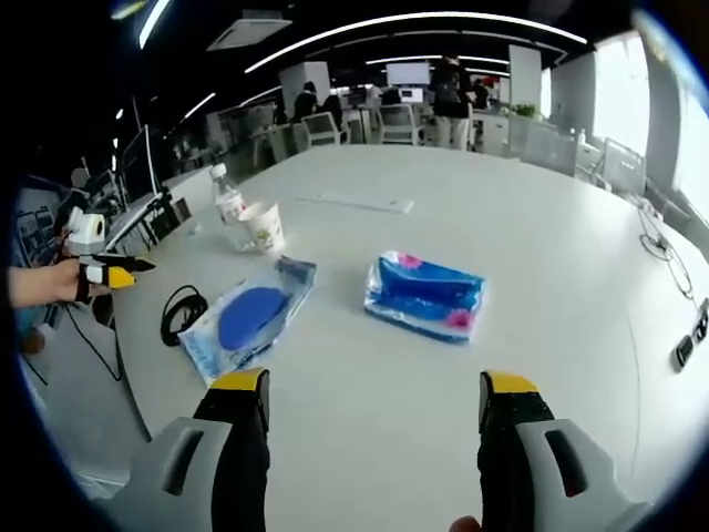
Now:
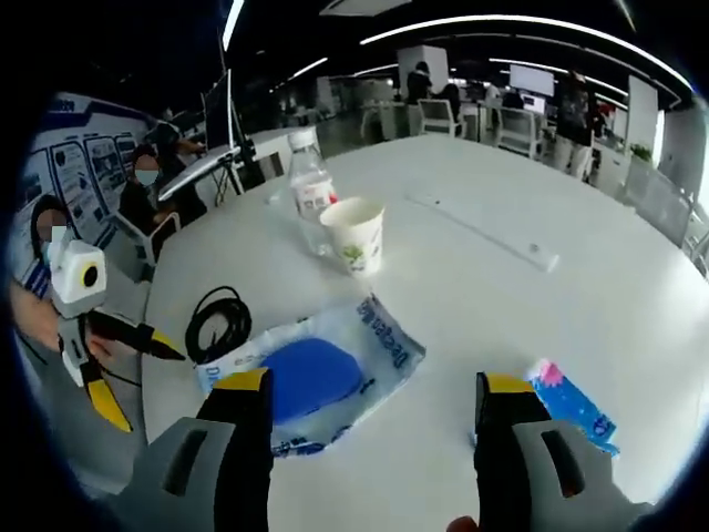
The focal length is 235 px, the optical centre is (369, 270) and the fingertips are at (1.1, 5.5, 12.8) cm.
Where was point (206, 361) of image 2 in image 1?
[181, 331]
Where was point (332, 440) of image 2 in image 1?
[276, 336]
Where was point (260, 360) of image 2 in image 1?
[220, 315]
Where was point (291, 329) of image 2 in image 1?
[236, 290]
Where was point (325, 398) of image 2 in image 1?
[266, 316]
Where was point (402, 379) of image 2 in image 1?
[307, 286]
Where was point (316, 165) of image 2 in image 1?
[229, 187]
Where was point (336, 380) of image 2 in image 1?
[270, 305]
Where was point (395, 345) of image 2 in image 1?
[300, 272]
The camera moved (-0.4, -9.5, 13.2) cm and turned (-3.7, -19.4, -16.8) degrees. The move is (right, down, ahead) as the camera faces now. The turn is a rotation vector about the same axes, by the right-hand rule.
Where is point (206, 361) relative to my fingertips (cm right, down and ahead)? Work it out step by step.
In image 1: (181, 331)
Lens distortion: too large to triangulate
Depth by eye ≈ 19.8 cm
Right of the camera ≈ -17.9 cm
Down from the camera ≈ 10.1 cm
Offset = (right, down, depth) − fingertips = (-17.9, 10.1, 19.8) − (1.1, 5.5, 12.8) = (-19.0, 4.6, 7.0) cm
If I closed now, would that point be between the fingertips? no
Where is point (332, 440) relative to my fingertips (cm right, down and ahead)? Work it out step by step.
In image 1: (276, 336)
Lens distortion: too large to triangulate
Depth by eye ≈ 14.7 cm
Right of the camera ≈ -2.9 cm
Down from the camera ≈ 13.3 cm
Offset = (right, down, depth) − fingertips = (-2.9, 13.3, 14.7) − (1.1, 5.5, 12.8) = (-4.0, 7.8, 1.9) cm
If I closed now, would that point be between the fingertips? no
